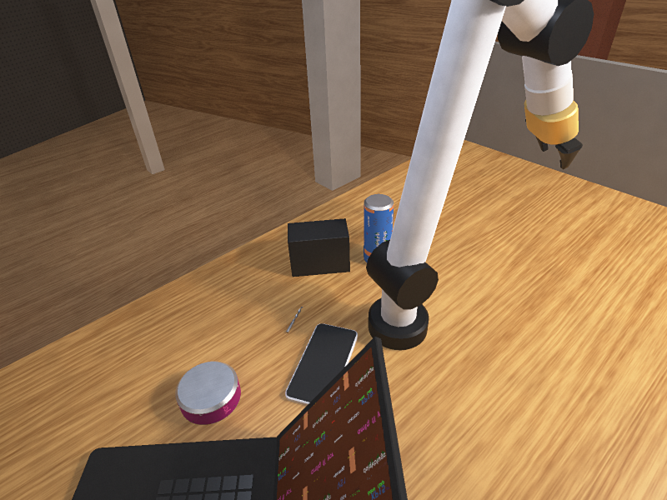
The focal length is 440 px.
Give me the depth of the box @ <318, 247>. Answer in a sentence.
The box @ <318, 247> has a depth from the camera of 79.6 cm.
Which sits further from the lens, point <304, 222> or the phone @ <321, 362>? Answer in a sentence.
As for the phone @ <321, 362> and point <304, 222>, the farther away is point <304, 222>.
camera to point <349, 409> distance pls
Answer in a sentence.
From the lens, point <349, 409> is about 44.5 cm away.
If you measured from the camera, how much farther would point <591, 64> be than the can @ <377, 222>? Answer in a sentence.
Relative to the camera, point <591, 64> is deeper than the can @ <377, 222> by 17.3 cm.
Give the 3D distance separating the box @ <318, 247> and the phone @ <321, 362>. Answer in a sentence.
As the crow flies, the box @ <318, 247> to the phone @ <321, 362> is 21.7 cm.
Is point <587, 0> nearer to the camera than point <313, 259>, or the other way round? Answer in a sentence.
The nearer to the camera, of point <313, 259> and point <587, 0>, is point <587, 0>.
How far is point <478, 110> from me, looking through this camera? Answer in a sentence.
The range from the camera to point <478, 110> is 120.4 cm.
